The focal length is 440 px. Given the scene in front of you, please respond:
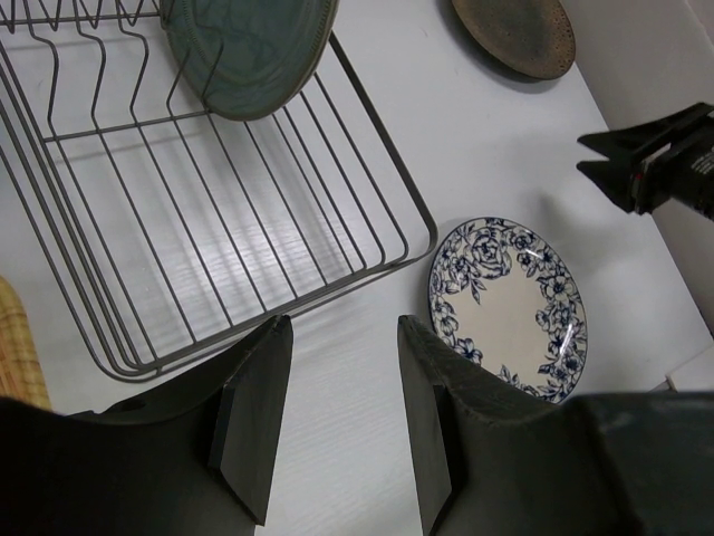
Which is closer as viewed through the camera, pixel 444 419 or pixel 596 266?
pixel 444 419

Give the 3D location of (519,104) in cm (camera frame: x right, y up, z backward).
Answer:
(22.7, 24.2, -61.9)

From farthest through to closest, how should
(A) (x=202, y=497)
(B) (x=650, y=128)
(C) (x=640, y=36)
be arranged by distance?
(C) (x=640, y=36) → (B) (x=650, y=128) → (A) (x=202, y=497)

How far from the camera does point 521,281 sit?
50.4cm

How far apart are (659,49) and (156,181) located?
2.402 feet

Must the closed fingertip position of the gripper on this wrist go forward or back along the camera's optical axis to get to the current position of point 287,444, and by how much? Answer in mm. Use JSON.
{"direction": "forward", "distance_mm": 207}

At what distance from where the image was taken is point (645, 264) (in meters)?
0.628

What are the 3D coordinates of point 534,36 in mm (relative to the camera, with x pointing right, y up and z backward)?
(272, 370, -671)

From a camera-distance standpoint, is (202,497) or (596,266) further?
(596,266)

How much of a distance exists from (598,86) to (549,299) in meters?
0.451

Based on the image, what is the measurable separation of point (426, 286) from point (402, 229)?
0.066 m

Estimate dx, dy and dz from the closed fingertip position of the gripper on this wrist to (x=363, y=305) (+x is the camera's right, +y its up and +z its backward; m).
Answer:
(0.009, -0.014, -0.273)

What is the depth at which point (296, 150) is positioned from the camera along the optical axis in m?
0.442

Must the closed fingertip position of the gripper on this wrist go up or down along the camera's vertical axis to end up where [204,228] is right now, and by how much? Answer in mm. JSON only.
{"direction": "up", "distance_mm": 57}

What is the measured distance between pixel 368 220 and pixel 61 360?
0.289m

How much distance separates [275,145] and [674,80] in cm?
61.4

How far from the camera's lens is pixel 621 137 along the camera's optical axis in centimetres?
48.0

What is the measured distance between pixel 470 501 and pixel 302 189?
393mm

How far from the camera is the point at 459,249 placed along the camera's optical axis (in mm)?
476

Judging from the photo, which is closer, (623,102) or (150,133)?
(150,133)

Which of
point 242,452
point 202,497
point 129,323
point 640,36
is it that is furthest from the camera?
point 640,36

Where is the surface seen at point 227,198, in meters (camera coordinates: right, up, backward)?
(-0.121, 0.069, -0.397)

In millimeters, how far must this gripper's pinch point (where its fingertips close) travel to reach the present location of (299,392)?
244

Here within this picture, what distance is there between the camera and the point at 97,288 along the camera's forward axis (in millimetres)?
304

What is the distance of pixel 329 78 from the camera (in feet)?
1.610

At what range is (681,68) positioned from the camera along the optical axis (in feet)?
2.083

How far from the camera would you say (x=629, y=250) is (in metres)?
0.622
